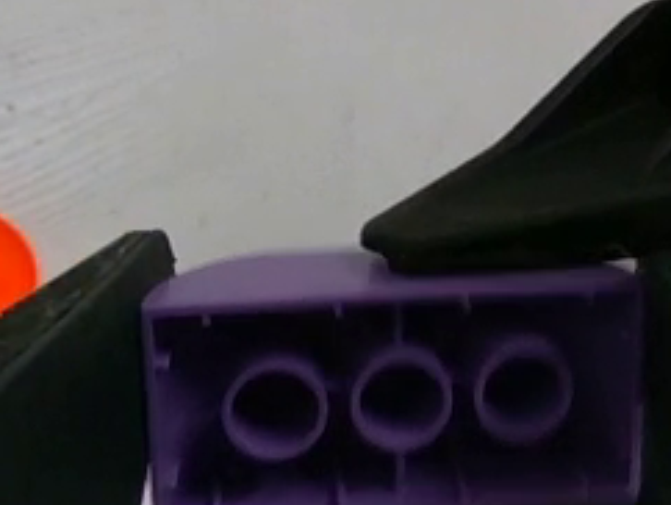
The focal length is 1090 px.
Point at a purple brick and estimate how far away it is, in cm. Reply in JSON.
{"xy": [328, 387], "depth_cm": 13.1}
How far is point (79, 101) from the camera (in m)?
0.408
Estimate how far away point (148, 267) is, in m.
0.135
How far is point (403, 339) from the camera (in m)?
0.130
